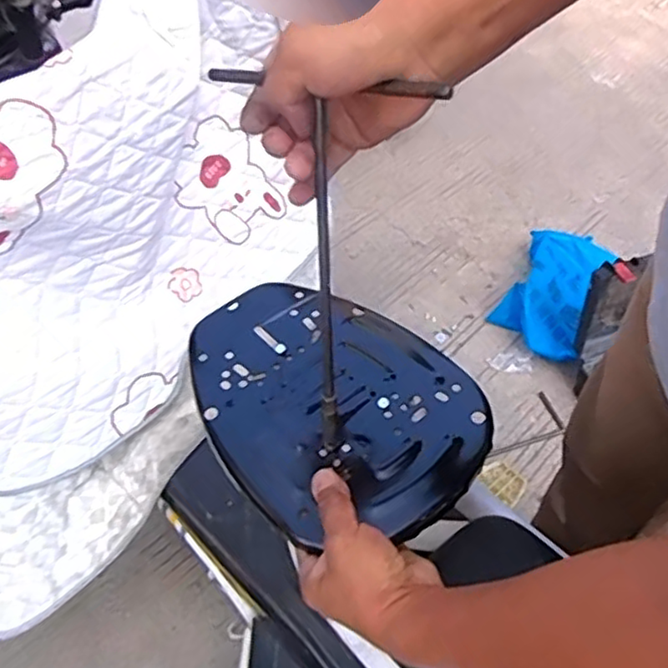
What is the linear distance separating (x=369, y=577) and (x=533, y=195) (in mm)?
1571

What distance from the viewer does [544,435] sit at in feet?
4.408

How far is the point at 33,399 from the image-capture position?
0.788m

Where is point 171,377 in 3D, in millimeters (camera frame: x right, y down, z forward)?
(-229, 62, 919)

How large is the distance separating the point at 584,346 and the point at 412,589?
3.363 ft

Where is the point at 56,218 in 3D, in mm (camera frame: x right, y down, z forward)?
(-318, -133, 749)

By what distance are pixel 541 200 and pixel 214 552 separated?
1.375 metres

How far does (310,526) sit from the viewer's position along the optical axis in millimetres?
514

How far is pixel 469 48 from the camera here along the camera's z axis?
0.381 m

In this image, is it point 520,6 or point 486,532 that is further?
point 486,532

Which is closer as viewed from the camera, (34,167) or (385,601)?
(385,601)

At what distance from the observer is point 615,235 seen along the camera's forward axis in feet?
5.709

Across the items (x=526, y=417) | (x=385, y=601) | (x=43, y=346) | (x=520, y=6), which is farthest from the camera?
(x=526, y=417)

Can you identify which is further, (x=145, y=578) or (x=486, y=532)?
(x=145, y=578)

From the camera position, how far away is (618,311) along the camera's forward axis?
1.323 meters

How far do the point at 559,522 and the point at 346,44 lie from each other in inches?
28.49

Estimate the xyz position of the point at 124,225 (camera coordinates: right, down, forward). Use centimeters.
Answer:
(-26.6, -13.8, 83.1)

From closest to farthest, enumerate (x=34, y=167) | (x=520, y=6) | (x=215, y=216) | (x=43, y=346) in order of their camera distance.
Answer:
1. (x=520, y=6)
2. (x=34, y=167)
3. (x=43, y=346)
4. (x=215, y=216)

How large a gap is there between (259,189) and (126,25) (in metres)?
0.311

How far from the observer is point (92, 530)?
0.917m

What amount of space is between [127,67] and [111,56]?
1.9cm

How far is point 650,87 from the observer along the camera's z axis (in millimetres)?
2074

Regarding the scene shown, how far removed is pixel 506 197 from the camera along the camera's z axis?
1821 mm
